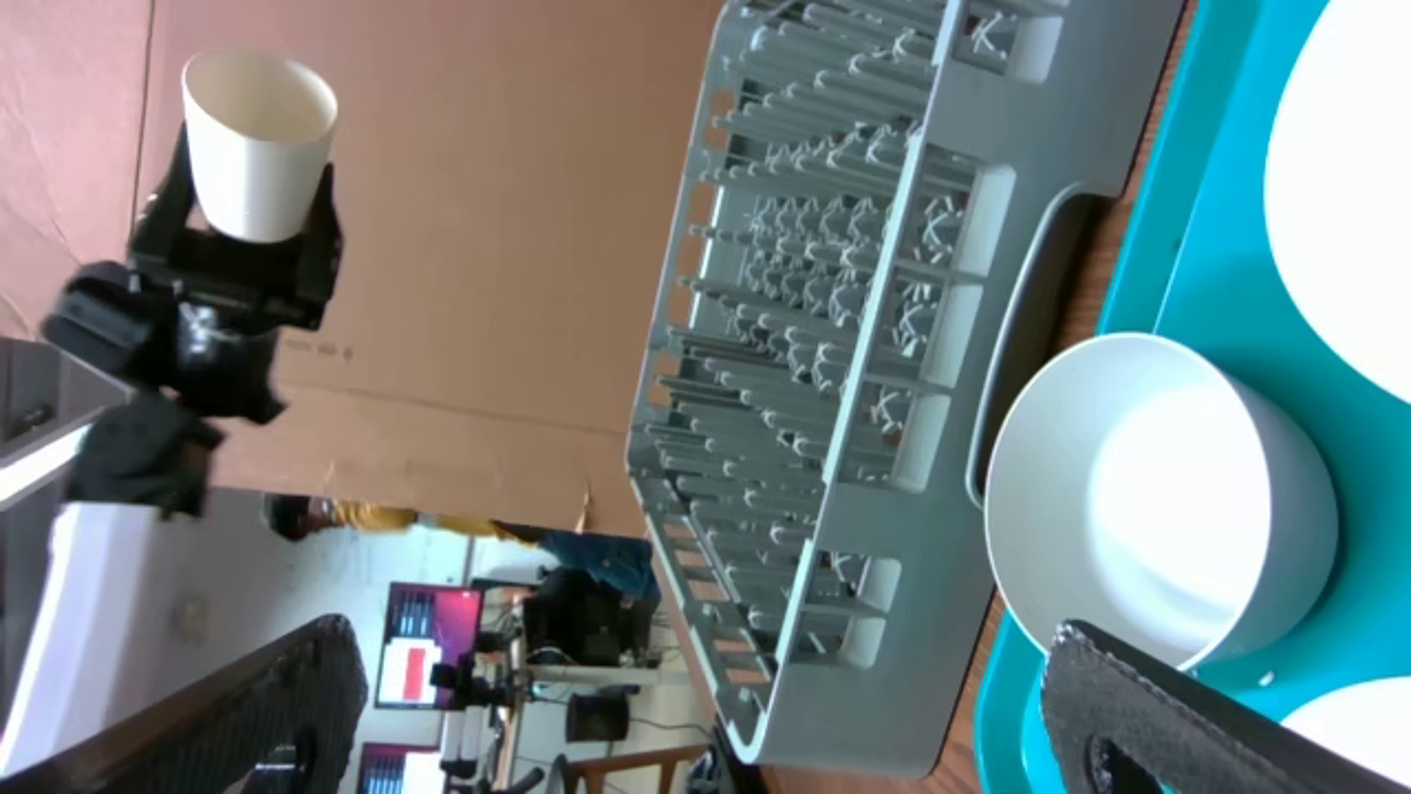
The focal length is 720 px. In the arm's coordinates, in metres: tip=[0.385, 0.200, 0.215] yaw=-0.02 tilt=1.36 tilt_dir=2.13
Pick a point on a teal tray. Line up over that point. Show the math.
Teal tray: at (1198, 294)
Where the gripper would land: right of the picture
Error right in the picture ≈ -0.042 m
Error up in the picture ≈ 0.155 m
Picture right, in the arm's axes = (cos(yaw), sin(yaw)) = (cos(-0.02), sin(-0.02)) = (1.000, -0.020)
Picture up, in the arm's axes = (-sin(yaw), cos(yaw)) = (0.020, 1.000)
Move = error right × picture right + error up × picture up = -0.042 × (1.000, -0.020) + 0.155 × (0.020, 1.000) = (-0.039, 0.156) m
New position = tip + move = (0.385, 0.200) + (-0.039, 0.156) = (0.346, 0.356) m
Length of the move = √((-0.039)² + 0.156²) = 0.161 m
Lined up to begin with (within 0.02 m)? 0.161 ≥ 0.02, so no
